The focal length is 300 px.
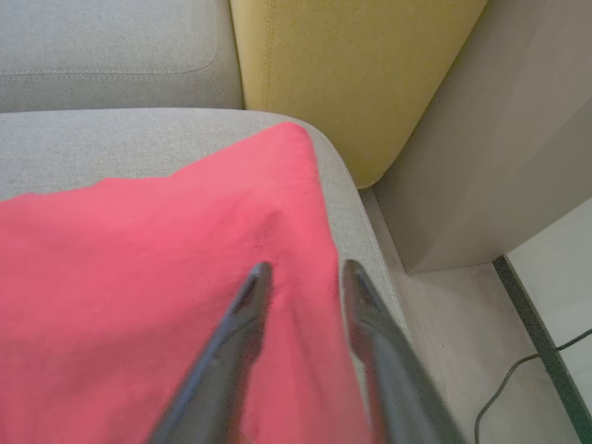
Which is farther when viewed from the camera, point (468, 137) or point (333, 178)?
point (468, 137)

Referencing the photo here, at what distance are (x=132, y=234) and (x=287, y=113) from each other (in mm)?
351

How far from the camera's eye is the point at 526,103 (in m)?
0.35

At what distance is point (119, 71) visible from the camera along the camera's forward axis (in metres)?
0.42

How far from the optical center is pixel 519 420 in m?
0.50

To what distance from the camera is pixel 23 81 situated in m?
0.40

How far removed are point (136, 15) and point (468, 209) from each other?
0.58 m

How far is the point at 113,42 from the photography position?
1.411 feet

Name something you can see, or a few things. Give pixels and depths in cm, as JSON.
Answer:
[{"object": "yellow backrest", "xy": [340, 61], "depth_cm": 41.4}, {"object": "floor", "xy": [462, 370], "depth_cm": 53.9}]

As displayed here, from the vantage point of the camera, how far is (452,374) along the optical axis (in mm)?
534

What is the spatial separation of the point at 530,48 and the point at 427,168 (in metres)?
0.22

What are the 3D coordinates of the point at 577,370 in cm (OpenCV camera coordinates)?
(52.3, 27.3, 51.1)

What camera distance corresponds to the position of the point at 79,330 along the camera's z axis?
0.15 meters

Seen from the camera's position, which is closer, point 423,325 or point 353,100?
point 353,100

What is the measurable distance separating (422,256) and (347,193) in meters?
0.33

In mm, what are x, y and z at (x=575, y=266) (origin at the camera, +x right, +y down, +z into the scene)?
(498, 77, 512)

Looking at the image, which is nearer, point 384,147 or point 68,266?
point 68,266

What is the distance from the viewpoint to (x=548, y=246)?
553 millimetres
